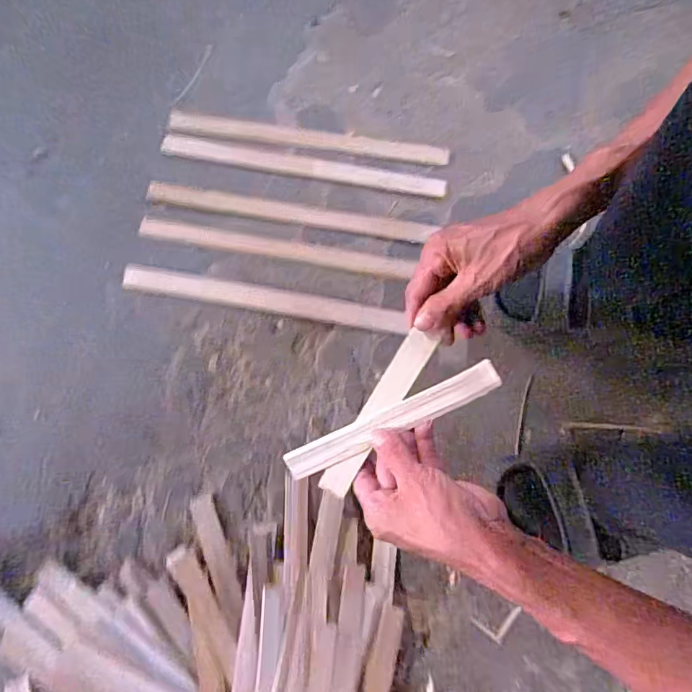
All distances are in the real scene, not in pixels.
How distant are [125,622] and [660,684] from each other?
450mm

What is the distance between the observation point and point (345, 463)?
0.42 metres

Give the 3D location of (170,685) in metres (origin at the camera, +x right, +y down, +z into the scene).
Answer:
(-0.164, 0.316, 0.476)

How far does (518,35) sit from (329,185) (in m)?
0.30

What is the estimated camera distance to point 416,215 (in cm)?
56.0

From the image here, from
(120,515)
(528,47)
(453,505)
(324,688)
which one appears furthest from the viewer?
(528,47)

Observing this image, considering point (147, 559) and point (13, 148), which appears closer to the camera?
point (147, 559)

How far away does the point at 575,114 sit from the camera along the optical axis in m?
0.57

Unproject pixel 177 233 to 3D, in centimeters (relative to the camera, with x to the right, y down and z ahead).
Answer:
(-19.2, -12.9, 56.2)

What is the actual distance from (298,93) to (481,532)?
1.716 ft

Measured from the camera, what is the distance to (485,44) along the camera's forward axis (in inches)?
22.85

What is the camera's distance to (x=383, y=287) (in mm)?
545

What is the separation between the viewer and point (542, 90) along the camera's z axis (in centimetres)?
58.2

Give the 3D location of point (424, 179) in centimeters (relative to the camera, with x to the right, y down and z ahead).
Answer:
(9.1, -19.5, 56.6)

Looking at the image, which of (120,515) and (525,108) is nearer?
(120,515)

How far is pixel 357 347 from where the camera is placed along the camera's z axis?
0.54m

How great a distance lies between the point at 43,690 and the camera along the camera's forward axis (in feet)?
1.57

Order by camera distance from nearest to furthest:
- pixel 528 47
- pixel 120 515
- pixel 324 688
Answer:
pixel 324 688, pixel 120 515, pixel 528 47

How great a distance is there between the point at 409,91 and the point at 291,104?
14.5 cm

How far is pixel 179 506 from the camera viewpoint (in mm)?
514

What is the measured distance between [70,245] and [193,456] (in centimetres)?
29.2

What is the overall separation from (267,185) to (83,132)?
0.805 ft

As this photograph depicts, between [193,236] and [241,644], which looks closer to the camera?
[241,644]
